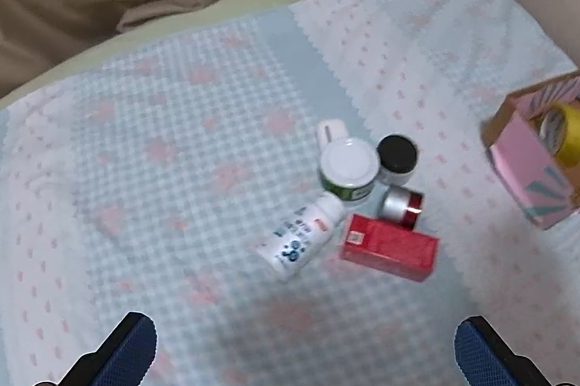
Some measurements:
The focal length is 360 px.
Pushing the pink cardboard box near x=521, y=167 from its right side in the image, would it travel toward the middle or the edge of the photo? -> the middle
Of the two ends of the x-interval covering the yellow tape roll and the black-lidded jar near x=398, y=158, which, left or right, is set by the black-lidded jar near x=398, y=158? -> left
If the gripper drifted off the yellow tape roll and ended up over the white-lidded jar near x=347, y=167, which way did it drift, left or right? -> left
